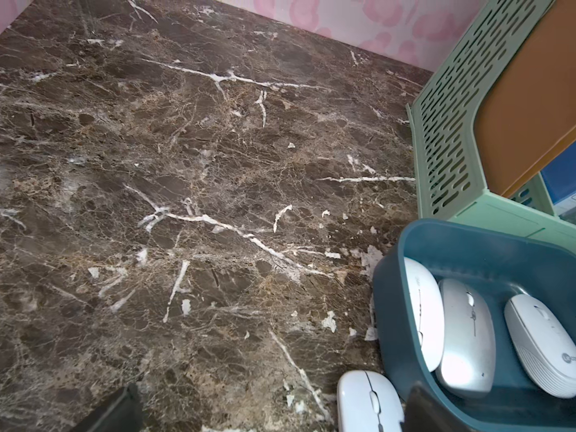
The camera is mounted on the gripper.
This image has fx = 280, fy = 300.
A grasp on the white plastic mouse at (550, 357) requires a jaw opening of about 5.8 centimetres.
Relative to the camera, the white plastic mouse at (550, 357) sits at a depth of 26.8 centimetres.
